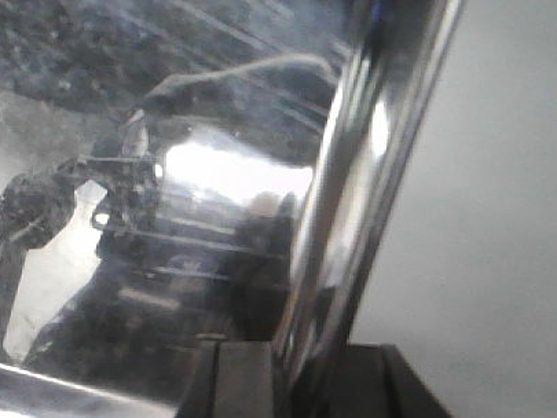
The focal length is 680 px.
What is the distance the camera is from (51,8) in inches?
6.35

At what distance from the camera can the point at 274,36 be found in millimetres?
160

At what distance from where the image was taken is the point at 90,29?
162 millimetres

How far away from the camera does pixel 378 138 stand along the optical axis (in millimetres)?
165

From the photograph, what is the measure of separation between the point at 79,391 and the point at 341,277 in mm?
77

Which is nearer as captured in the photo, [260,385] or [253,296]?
[260,385]

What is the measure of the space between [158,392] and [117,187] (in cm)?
5.7

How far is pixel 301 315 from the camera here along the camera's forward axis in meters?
0.161

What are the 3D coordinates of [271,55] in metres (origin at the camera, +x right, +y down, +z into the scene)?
(-0.002, -0.036, 0.161)

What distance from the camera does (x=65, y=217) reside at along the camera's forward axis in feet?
0.564

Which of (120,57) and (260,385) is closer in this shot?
(260,385)

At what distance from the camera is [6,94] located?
16.6 cm

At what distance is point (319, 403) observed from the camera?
0.097 m

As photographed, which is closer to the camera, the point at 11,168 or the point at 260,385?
the point at 260,385

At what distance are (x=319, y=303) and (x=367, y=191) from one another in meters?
0.033

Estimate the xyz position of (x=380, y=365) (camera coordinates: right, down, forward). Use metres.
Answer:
(0.015, 0.023, 0.102)

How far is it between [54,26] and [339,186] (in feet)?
0.253

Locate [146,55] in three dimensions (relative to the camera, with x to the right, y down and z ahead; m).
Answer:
(-0.031, -0.037, 0.163)

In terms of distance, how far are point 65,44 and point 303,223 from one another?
0.233 ft

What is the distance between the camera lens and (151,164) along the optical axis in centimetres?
16.8
